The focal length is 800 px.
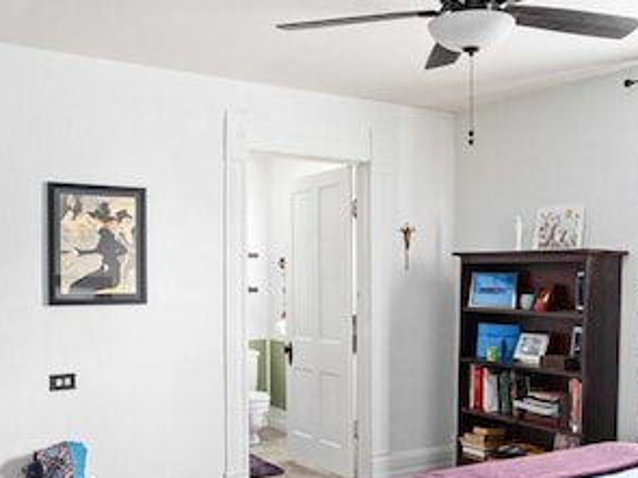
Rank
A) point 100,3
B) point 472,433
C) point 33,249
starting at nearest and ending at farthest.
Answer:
point 100,3
point 33,249
point 472,433

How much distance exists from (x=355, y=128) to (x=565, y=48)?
5.09 feet

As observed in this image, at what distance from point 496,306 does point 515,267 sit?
29 cm

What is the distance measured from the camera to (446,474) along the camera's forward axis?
2750 mm

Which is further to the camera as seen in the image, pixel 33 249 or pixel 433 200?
pixel 433 200

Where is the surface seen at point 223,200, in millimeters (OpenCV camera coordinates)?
(-541, -220, 4614)

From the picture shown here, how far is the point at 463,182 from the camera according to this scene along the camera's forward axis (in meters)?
5.43

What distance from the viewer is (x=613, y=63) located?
4.22m

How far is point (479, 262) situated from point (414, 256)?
52cm

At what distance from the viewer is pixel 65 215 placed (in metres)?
4.12

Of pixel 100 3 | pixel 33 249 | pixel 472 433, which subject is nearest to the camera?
pixel 100 3

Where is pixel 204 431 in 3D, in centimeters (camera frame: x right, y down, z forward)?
(-64, 108, 451)

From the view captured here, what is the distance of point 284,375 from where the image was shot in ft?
23.3

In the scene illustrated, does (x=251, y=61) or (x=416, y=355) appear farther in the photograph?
(x=416, y=355)

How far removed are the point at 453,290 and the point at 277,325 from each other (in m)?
2.09

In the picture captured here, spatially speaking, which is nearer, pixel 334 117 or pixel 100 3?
pixel 100 3

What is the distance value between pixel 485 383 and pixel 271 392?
9.42 feet

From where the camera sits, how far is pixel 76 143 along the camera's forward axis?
4.19 meters

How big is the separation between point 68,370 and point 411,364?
2250mm

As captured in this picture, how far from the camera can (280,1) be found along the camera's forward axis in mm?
3321

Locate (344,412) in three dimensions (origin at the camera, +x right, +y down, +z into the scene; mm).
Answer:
(177, 1164, 5378)

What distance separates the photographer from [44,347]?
4.07 m

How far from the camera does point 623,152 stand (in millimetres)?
4293
